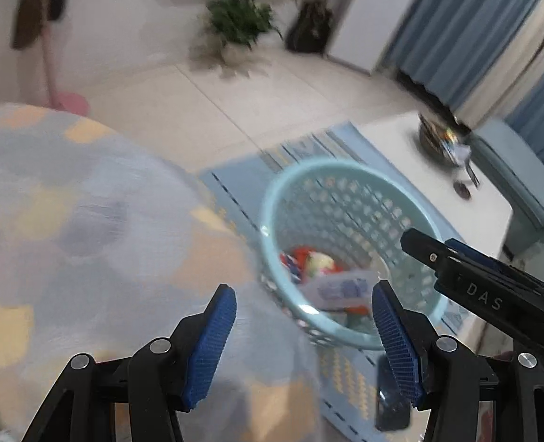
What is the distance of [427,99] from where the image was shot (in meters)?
2.340

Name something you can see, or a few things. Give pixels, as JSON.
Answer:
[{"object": "fuzzy patterned blanket", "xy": [46, 235]}]

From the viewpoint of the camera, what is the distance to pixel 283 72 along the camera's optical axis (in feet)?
6.183

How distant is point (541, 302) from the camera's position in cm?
8.7

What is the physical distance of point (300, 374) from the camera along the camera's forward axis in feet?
0.519

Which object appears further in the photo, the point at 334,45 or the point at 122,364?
the point at 334,45

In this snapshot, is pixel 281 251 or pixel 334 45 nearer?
pixel 281 251

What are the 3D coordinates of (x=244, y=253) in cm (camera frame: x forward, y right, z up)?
(19.4, -1.8, -2.2)

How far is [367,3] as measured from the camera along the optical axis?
174.7 cm

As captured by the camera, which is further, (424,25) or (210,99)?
(424,25)

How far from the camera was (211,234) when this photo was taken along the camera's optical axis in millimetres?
189

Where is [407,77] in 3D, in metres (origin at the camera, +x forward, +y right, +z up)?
(2.361, 1.292, 1.416)

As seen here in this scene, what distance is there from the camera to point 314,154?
799 mm

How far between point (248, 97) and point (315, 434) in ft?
5.505

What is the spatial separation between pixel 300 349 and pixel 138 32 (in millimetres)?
1810

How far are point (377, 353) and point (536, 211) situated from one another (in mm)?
1434

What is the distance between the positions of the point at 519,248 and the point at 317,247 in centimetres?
157.9

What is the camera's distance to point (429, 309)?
0.307 m
